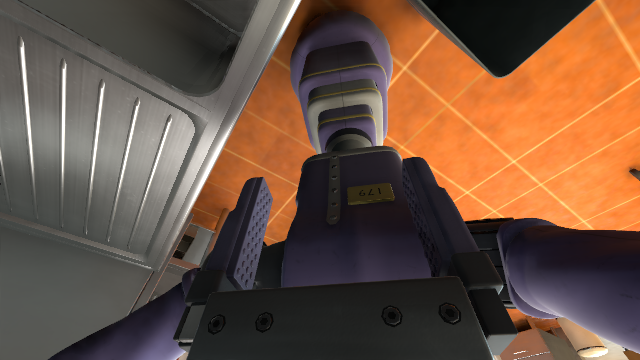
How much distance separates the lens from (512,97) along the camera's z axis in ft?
4.083

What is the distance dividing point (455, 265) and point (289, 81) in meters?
1.264

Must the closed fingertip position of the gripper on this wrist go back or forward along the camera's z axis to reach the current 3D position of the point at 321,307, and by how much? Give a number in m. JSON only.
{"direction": "back", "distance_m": 0.067}

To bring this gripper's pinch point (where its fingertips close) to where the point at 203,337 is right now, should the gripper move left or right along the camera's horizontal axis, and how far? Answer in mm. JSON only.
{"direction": "left", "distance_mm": 36}

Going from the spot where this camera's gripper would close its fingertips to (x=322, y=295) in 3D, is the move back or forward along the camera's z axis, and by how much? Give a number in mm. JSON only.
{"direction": "back", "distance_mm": 64}

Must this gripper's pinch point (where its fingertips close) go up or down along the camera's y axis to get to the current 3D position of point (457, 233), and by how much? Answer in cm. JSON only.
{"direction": "down", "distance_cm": 1.8}

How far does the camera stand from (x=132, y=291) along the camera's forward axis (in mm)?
678

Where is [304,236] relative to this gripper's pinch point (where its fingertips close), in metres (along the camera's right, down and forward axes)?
(-0.025, 0.068, 0.171)

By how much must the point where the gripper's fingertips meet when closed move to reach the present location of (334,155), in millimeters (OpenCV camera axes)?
(21, -47, 353)

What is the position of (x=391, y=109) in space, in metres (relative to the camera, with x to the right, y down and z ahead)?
(0.370, -0.365, 1.301)

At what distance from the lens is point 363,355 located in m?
0.054

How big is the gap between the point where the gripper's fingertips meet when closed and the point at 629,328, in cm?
18.5

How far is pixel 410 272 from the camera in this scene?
25.0 cm

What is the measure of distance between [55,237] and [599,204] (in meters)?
2.745

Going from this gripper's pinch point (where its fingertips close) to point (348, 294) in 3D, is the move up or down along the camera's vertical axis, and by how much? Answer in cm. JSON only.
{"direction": "down", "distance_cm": 3.0}

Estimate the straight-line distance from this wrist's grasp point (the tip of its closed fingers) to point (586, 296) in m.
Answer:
0.184

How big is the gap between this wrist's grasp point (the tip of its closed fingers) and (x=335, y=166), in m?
0.313

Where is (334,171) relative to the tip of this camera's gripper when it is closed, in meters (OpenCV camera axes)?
(0.018, -0.015, 0.301)

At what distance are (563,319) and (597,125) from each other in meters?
2.640

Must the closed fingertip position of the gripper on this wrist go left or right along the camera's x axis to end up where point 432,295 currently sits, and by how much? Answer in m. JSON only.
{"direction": "right", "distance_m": 0.021}
